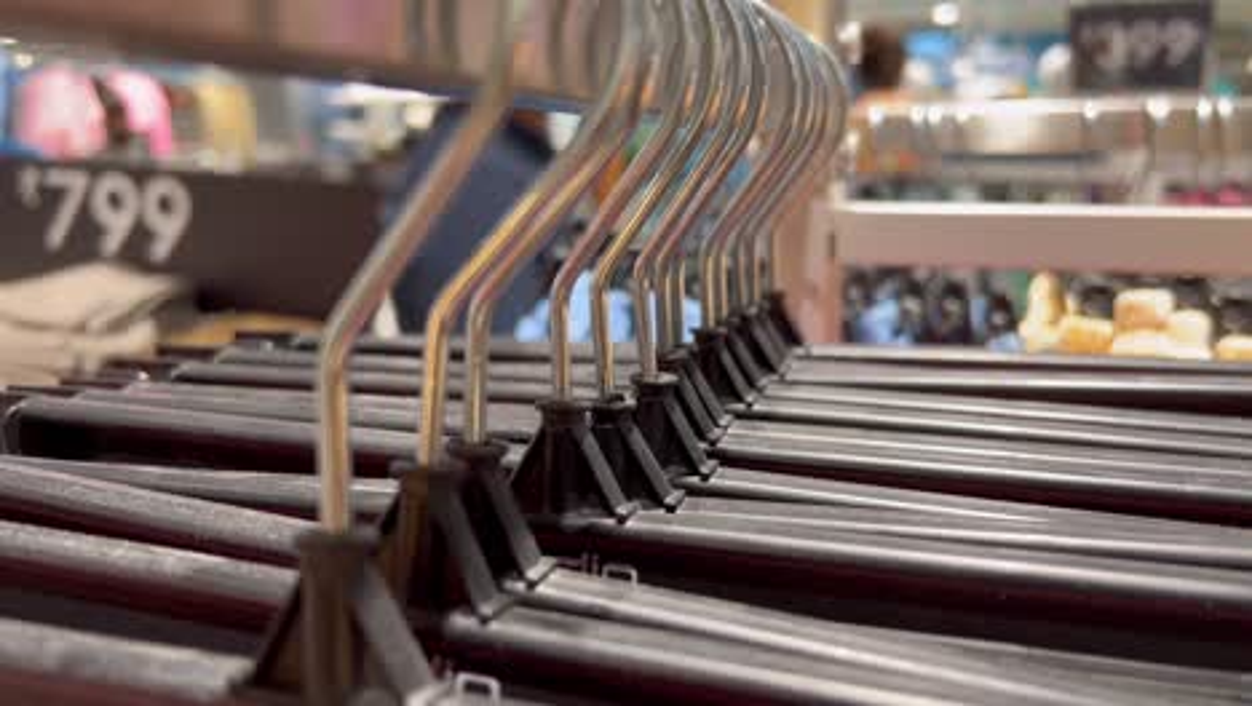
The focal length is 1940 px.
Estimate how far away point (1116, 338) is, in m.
0.87
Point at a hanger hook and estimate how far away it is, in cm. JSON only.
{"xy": [798, 156], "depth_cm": 70.0}
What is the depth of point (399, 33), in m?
0.44
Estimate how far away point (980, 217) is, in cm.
80.8
